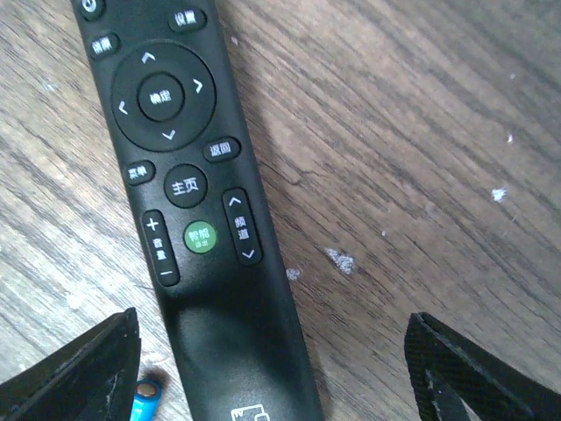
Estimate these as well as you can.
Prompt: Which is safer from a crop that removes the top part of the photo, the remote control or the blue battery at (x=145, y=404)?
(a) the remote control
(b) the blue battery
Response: (b) the blue battery

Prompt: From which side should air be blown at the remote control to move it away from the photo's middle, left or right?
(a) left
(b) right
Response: (b) right

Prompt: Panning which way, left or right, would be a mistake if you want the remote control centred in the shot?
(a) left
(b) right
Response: (b) right

